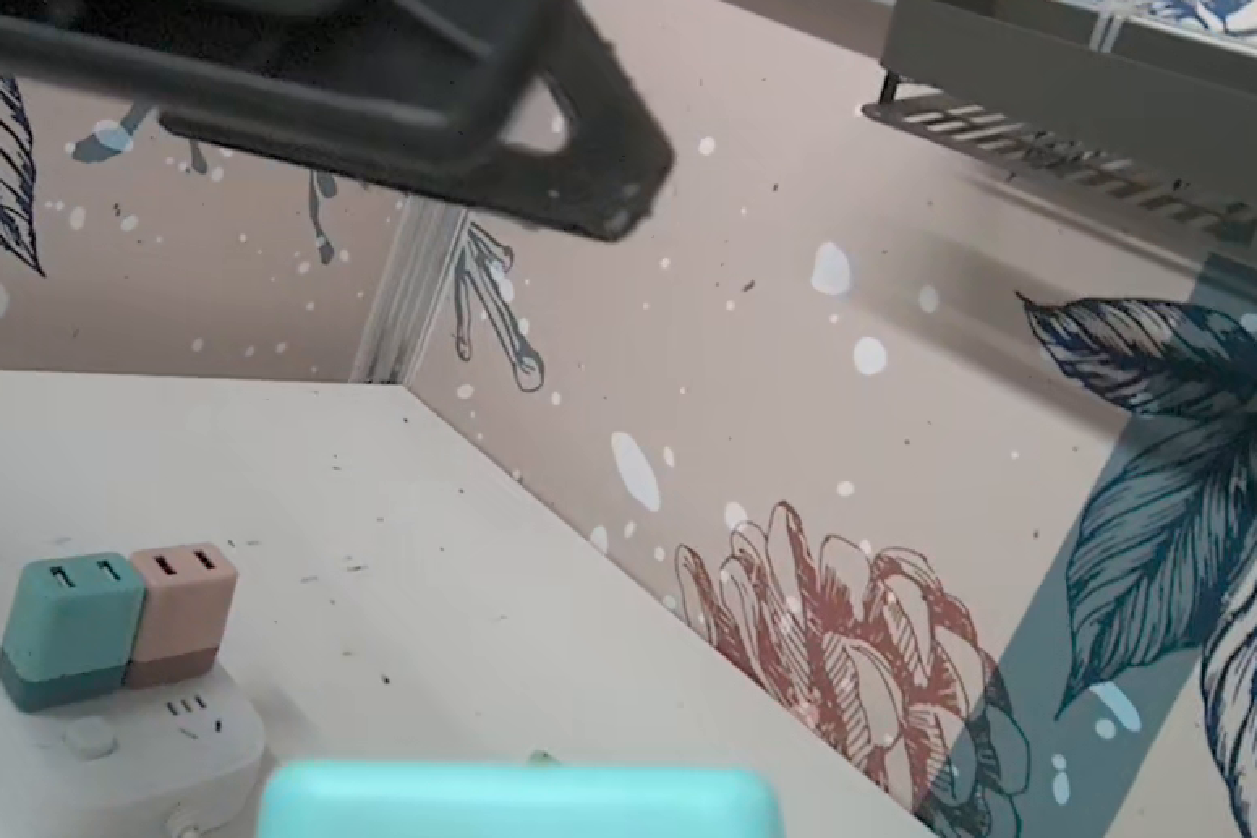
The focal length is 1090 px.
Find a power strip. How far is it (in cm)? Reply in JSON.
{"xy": [138, 765], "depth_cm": 39.6}
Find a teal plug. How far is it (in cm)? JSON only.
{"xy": [73, 618], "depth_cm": 39.5}
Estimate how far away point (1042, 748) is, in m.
0.63
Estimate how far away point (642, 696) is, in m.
0.63
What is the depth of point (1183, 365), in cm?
59.7
